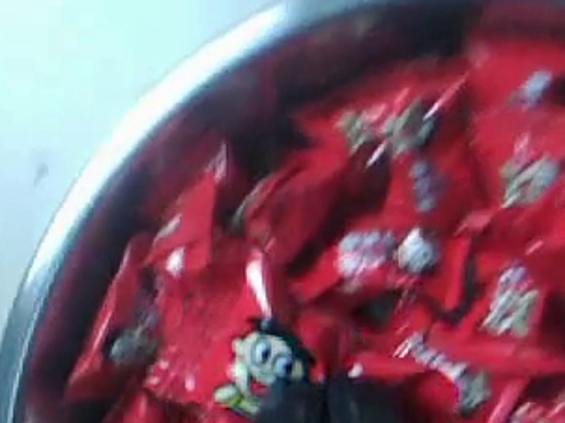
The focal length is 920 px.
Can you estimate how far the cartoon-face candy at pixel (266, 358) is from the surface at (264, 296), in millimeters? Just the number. 15
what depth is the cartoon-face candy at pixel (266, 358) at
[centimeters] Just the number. 22.2
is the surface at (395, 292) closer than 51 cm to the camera yes
